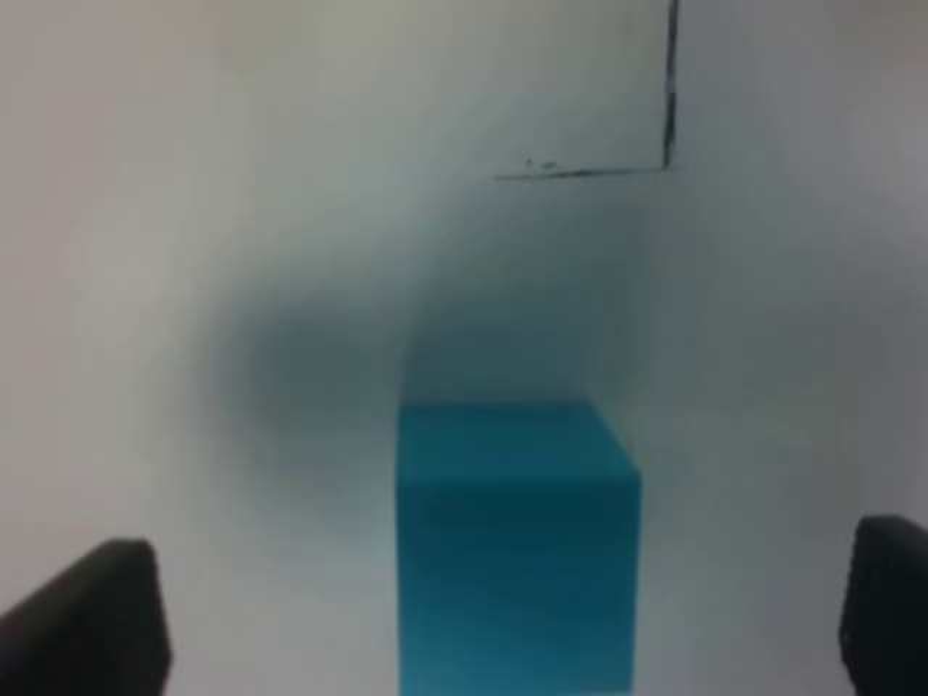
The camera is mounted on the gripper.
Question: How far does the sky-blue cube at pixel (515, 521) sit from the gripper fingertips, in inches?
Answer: 0.8 in.

